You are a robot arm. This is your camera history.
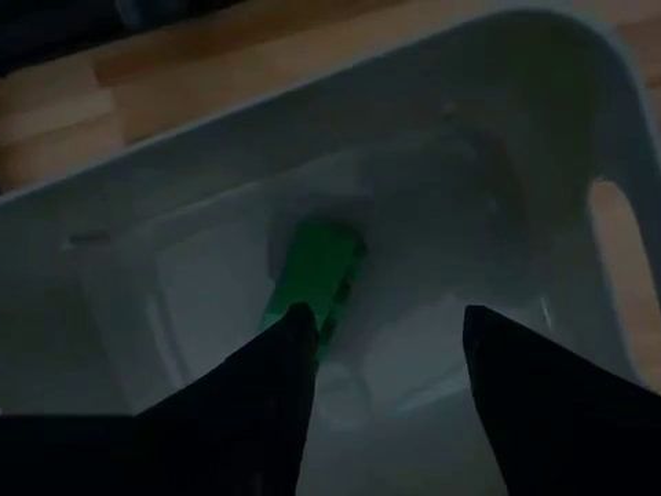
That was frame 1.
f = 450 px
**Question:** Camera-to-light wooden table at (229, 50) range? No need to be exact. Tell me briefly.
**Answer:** Looks like 17 centimeters.

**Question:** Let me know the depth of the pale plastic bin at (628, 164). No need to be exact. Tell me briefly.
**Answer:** Roughly 9 centimeters from the viewpoint.

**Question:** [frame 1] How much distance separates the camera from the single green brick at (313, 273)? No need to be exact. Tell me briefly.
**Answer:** It's about 14 centimeters away.

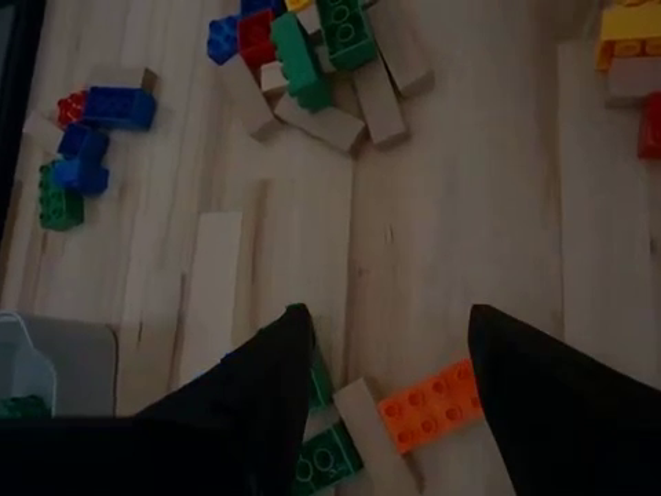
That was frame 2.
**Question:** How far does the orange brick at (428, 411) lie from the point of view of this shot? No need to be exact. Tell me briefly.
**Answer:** Roughly 26 centimeters.

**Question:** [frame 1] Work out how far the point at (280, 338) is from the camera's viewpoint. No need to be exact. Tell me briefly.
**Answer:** 8 centimeters from the camera.

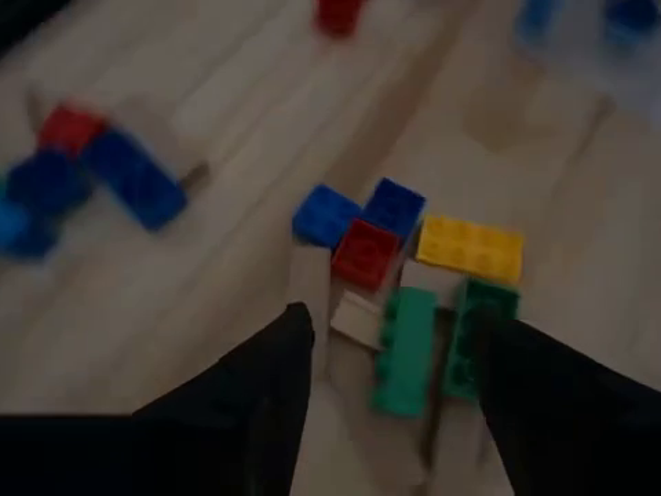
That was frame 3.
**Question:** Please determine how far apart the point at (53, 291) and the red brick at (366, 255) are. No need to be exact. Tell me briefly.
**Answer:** Looks like 19 centimeters.

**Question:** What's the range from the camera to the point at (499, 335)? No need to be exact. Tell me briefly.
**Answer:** It's about 9 centimeters away.

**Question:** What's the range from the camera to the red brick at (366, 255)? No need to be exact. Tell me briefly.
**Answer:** About 27 centimeters from the camera.

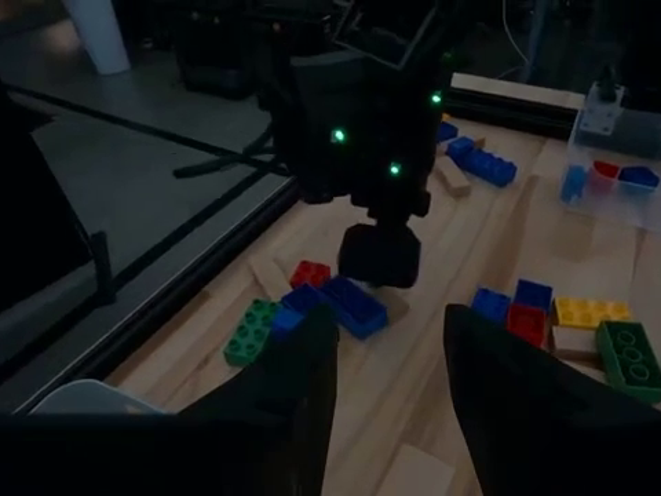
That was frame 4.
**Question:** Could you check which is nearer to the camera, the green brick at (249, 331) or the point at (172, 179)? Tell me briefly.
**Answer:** The green brick at (249, 331), by the look of it.

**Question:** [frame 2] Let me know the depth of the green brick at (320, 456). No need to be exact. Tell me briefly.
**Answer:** Approximately 28 centimeters.

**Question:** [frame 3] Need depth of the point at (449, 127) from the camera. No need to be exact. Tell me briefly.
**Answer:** It's roughly 33 centimeters from the lens.

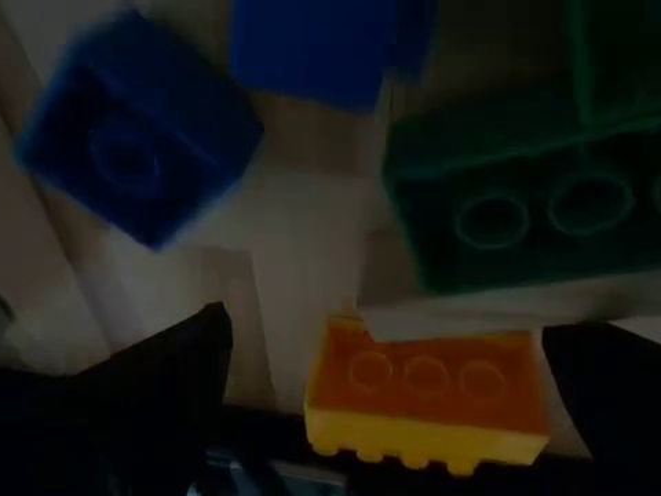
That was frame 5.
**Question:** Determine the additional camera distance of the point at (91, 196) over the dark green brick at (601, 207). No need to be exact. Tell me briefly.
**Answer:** Just about 2 centimeters.

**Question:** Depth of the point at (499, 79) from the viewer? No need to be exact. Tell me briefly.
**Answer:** That's 8 centimeters.

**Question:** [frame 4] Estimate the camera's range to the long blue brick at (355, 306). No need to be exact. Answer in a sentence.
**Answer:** The camera is 41 centimeters from the long blue brick at (355, 306).

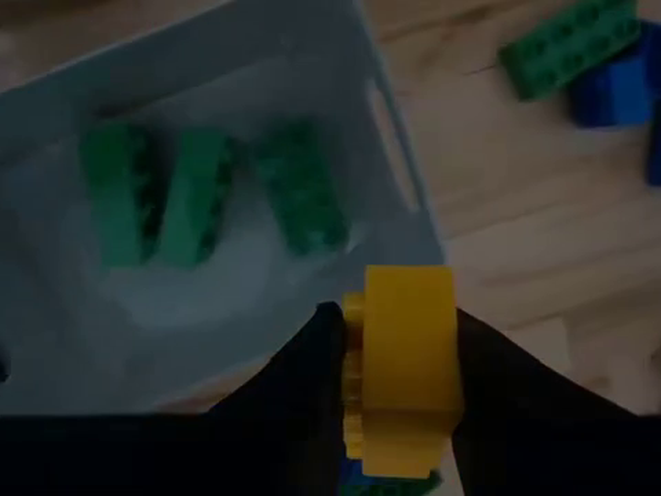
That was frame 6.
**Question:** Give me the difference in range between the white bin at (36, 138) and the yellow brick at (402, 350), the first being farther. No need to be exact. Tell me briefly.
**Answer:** It's 12 centimeters deeper.

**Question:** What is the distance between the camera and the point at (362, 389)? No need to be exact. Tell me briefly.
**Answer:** Close to 8 centimeters.

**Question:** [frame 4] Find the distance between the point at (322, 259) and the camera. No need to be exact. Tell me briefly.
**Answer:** About 50 centimeters from the camera.

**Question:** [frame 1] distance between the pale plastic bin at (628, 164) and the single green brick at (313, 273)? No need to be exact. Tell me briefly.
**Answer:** The distance is about 9 centimeters.

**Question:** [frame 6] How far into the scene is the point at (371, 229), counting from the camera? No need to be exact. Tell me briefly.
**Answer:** It's 25 centimeters away.

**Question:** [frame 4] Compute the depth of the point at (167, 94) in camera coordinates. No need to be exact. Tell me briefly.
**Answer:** That's 306 centimeters.

